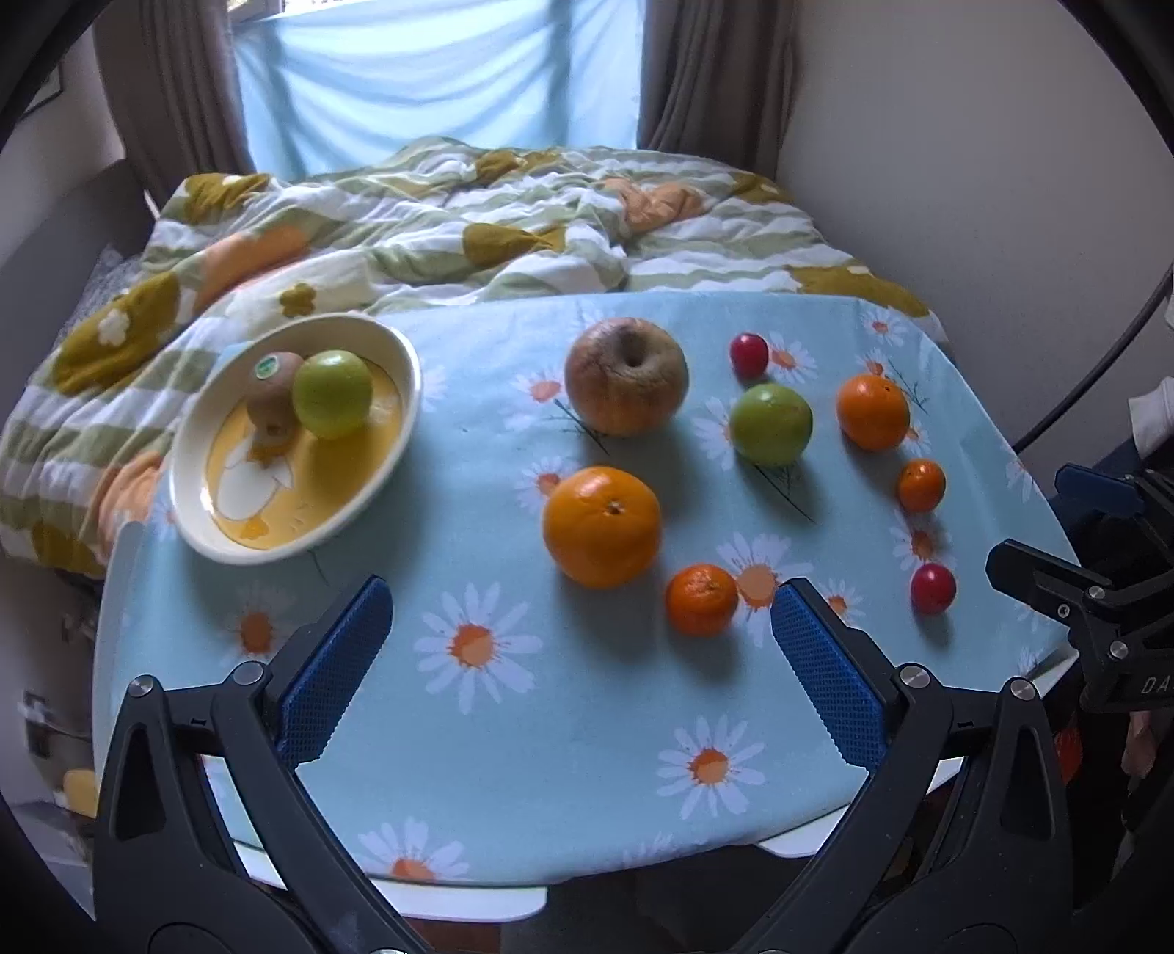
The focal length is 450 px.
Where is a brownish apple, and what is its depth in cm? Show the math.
Position in the image: (626, 376)
Opposite edges: (563, 377), (688, 377)
Size in pixels = 688 − 563 = 125 px
Real size ≈ 7.0 cm
Distance = focal length × real size / size in pixels = 450 × 7.0 / 125 = 25.2 cm
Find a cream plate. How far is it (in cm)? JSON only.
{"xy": [221, 540], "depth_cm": 20.5}
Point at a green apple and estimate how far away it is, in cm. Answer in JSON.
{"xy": [332, 393], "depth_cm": 23.2}
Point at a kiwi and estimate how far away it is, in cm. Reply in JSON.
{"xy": [268, 386], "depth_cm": 24.6}
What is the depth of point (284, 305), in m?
0.595
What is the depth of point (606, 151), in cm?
106.8
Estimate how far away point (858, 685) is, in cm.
6.4
